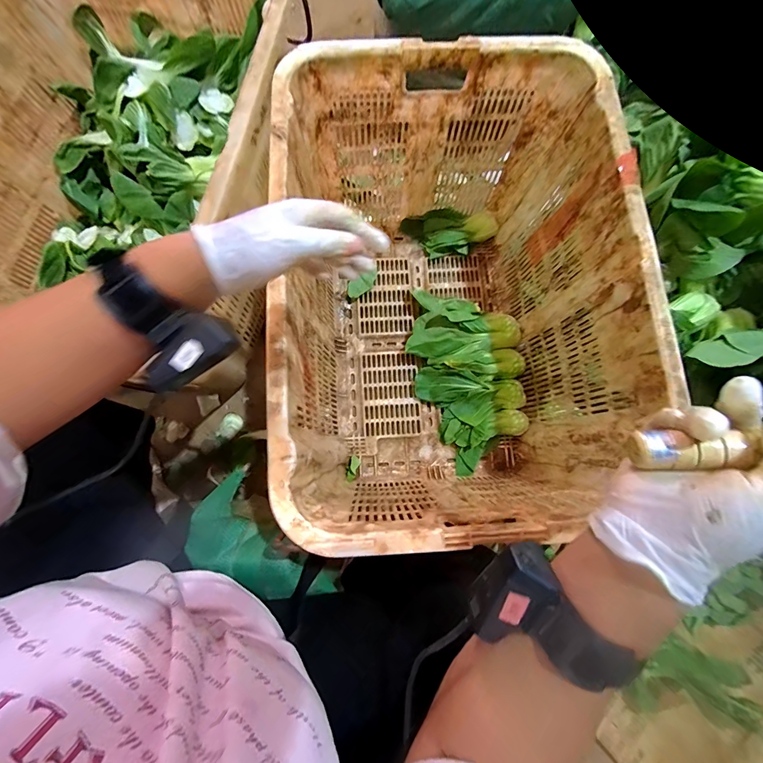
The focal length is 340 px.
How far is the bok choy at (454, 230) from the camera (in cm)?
79.5
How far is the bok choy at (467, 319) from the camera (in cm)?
74.3
